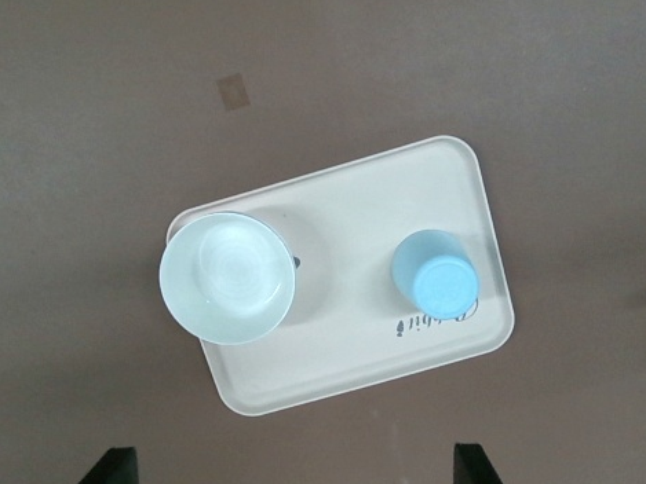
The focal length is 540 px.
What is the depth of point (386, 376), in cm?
54.6
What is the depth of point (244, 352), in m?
0.541
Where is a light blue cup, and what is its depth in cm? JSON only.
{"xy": [433, 271], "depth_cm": 43.6}
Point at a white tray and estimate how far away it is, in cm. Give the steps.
Pixel: (350, 336)
Edges: (314, 174), (376, 382)
Size in pixels = √((376 − 314)² + (382 − 174)²) = 217 px
Physical size ≈ 22.0 cm
Depth = focal length × physical size / size in pixels = 540 × 22.0 / 217 = 54.7 cm
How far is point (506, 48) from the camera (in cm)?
48.8
